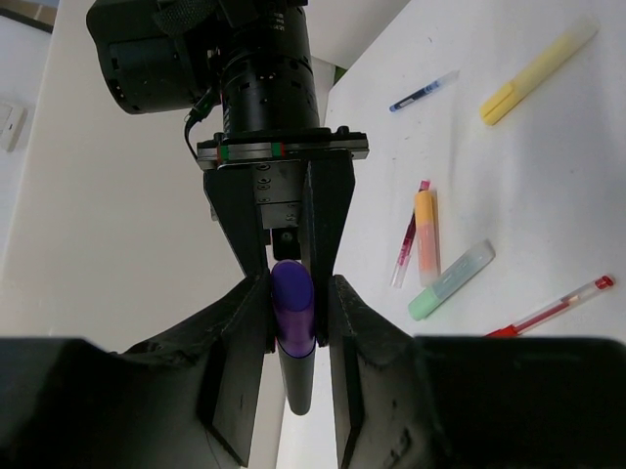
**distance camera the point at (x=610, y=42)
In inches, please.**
Approx. 12.1 inches

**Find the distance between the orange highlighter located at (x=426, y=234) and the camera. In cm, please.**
Approx. 45.1 centimetres

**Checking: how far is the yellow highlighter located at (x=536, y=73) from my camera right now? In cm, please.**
Approx. 36.2 centimetres

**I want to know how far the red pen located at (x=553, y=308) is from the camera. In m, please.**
Approx. 0.301 metres

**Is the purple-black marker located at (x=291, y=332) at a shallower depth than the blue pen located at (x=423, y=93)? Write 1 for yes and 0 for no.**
1

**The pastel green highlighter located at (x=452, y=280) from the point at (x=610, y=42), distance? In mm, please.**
Approx. 241 millimetres

